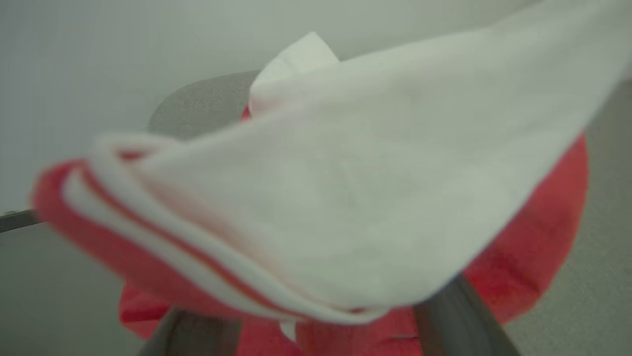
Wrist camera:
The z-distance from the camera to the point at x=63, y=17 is 279 mm.
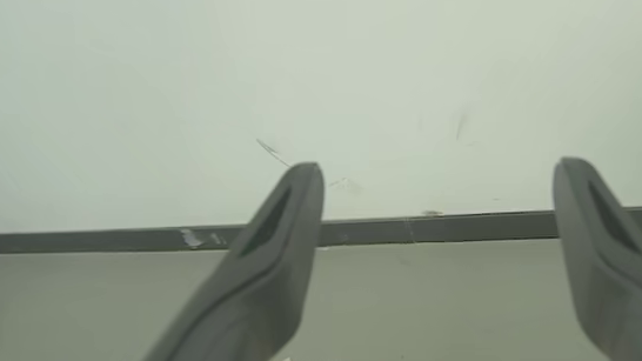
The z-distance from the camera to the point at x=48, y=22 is 713 mm.
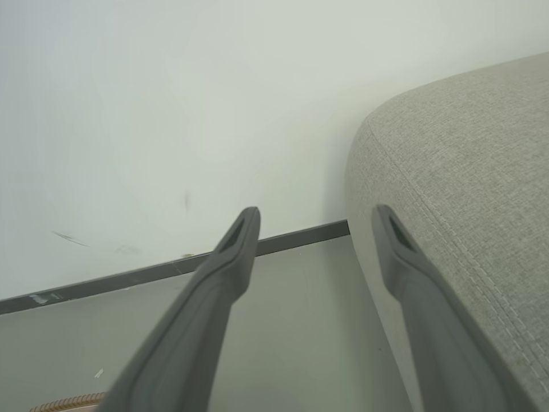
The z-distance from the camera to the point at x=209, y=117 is 411 mm.
